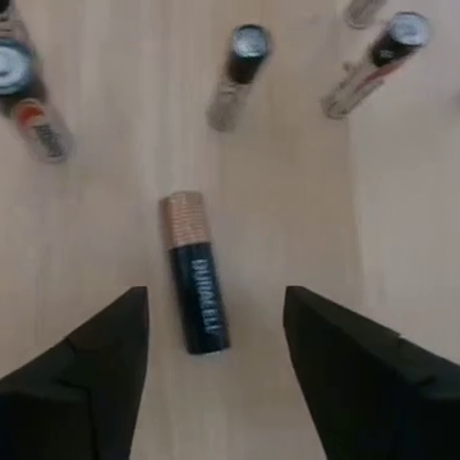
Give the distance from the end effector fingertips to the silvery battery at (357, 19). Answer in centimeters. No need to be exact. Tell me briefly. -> 10 centimetres.
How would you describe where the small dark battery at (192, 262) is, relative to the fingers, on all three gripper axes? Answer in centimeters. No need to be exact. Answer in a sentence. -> It needs 1 centimetre to the left, 1 centimetre up and 1 centimetre forward.
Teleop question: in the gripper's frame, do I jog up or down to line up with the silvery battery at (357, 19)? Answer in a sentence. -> In gripper coordinates, the vertical direction toward the silvery battery at (357, 19) is up.
